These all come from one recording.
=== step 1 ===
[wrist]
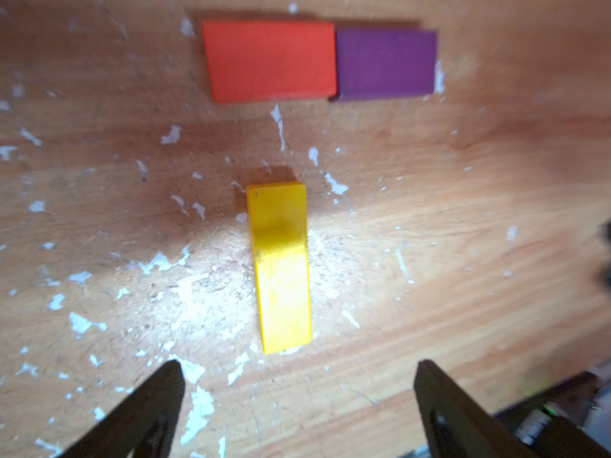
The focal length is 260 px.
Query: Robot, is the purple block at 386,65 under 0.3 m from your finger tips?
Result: yes
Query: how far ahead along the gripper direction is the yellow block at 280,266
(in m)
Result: 0.055 m more.
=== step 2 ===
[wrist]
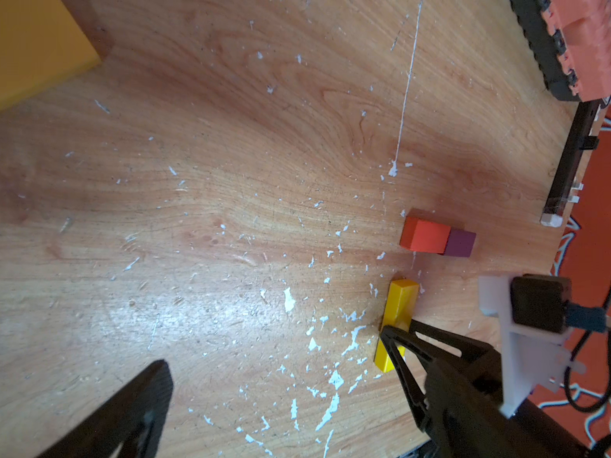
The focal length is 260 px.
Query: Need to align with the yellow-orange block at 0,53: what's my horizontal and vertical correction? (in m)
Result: Approximately 0.106 m to the left and 0.098 m up.
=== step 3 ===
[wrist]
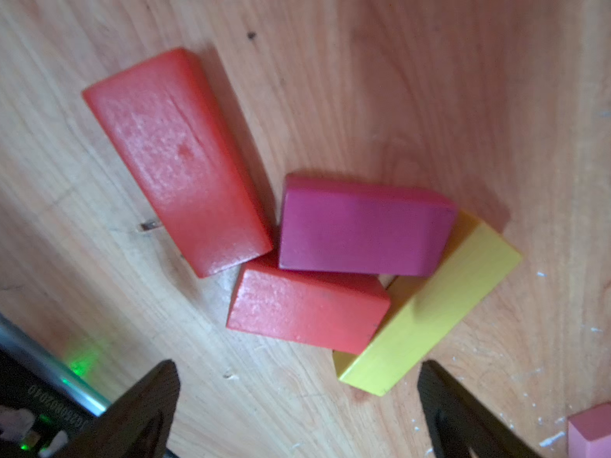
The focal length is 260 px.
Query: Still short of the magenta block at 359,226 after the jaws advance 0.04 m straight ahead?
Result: no
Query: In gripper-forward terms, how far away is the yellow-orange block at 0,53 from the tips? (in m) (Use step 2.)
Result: Estimated 0.047 m.
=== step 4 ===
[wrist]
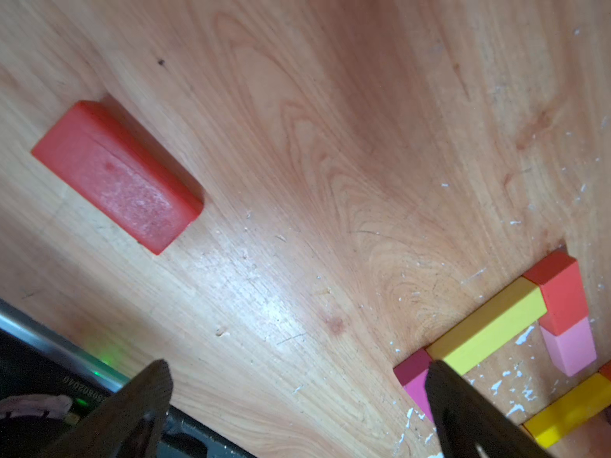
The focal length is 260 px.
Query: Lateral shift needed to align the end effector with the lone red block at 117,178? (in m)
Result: From here, 0.076 m to the left.
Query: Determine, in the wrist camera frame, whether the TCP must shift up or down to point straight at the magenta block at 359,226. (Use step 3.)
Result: Up, in the camera frame.
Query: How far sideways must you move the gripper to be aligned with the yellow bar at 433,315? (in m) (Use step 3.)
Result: 0.058 m to the right, more or less.
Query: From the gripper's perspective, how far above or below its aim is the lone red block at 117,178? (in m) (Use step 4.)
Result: Nudge it 0.055 m up.
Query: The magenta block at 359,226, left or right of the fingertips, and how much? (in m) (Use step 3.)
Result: Probably 0.022 m to the right.
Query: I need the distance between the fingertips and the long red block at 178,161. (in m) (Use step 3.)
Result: Approximately 0.078 m.
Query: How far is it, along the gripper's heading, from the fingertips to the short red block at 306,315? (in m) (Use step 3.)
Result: Looks like 0.015 m.
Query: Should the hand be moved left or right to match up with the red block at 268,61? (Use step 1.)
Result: The red block at 268,61? left.
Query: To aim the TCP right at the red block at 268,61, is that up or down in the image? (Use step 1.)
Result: The gripper should go up.
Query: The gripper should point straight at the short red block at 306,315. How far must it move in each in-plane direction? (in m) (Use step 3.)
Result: 0.004 m to the right and 0.012 m up to line up with the short red block at 306,315.
